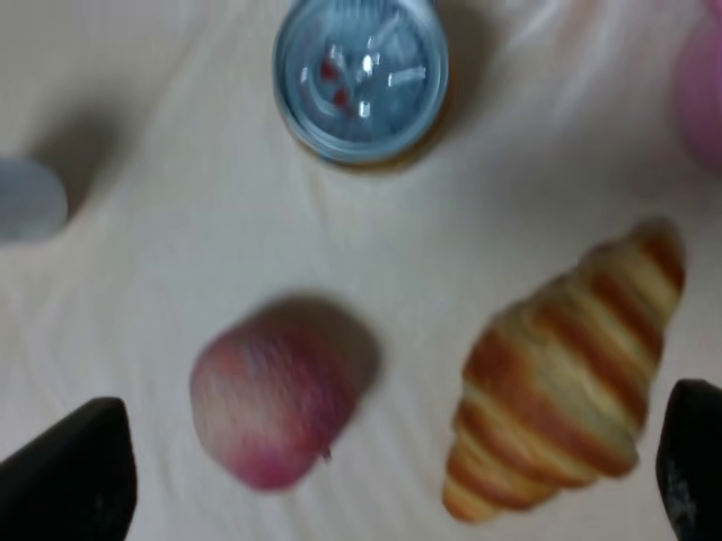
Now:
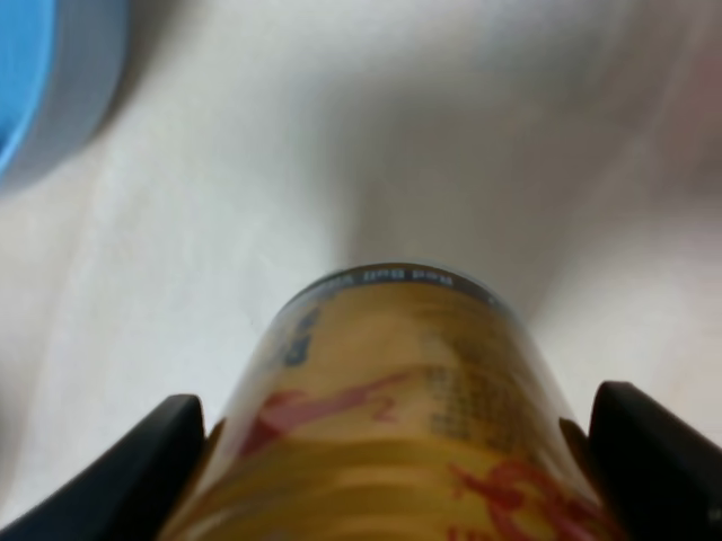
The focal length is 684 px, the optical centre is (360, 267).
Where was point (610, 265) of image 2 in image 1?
[518, 109]
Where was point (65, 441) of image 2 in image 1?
[149, 161]
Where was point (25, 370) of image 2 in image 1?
[137, 106]
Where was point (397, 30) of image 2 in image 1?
out of view
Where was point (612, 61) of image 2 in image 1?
out of view
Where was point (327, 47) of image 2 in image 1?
out of view
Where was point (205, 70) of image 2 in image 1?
out of view
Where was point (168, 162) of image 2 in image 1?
out of view
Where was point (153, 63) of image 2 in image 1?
out of view
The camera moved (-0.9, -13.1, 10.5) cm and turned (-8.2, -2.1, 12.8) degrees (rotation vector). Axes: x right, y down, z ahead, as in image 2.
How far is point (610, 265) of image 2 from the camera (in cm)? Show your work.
In image 1: (518, 109)
Lens distortion: small
With the camera's turn undone = (518, 109) rotated by (8.2, 2.1, -12.8) degrees = (500, -36)
Parallax in y = -36 - 265 = -301 px
Pixels from centre = -36 - 267 = -303 px
Depth = (focal length · move down - pixels from centre · move ahead) / parallax = (684 · (-13.1) - (-303) · 10.5) / (-301) = (-8960.4 - (-3181.5)) / (-301) = -5778.9 / (-301) = 19.2 cm
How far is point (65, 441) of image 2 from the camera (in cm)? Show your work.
In image 1: (149, 161)
Lens distortion: small
With the camera's turn undone = (149, 161) rotated by (8.2, 2.1, -12.8) degrees = (141, 109)
Parallax in y = 109 - 441 = -332 px
Pixels from centre = 109 - 267 = -158 px
Depth = (focal length · move down - pixels from centre · move ahead) / parallax = (684 · (-13.1) - (-158) · 10.5) / (-332) = (-8960.4 - (-1659)) / (-332) = -7301.4 / (-332) = 22.0 cm
